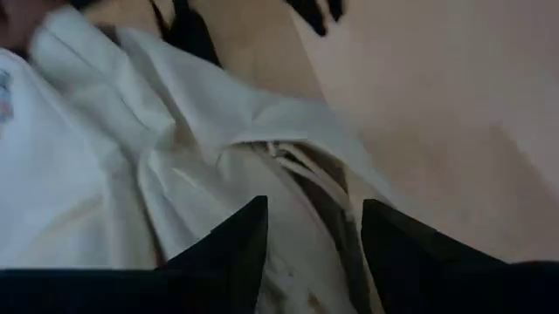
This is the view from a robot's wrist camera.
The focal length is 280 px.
(1) Point (529, 217) — depth?
Solution: 14.0 cm
(2) Depth order question: does point (197, 301) come after point (455, 43) going away from the camera?
Solution: no
(3) Is point (362, 49) further away from the camera than point (215, 52)?
Solution: no
(4) From where this photo was taken, how far away is point (270, 130)?
Solution: 16.3 cm
